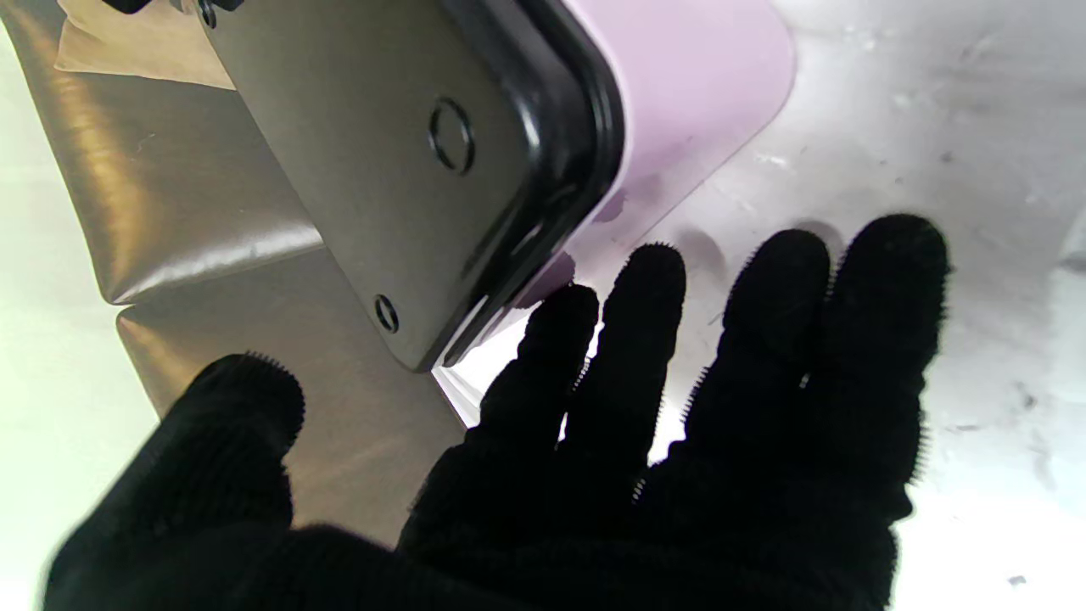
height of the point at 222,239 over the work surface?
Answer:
Approx. 0.093 meters
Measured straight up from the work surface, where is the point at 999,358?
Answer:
Approx. 0.000 meters
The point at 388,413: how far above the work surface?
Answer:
Approx. 0.048 meters
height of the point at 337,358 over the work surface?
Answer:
Approx. 0.061 meters
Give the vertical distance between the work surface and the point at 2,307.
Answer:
Approx. 0.236 meters
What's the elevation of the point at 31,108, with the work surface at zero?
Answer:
Approx. 0.177 meters
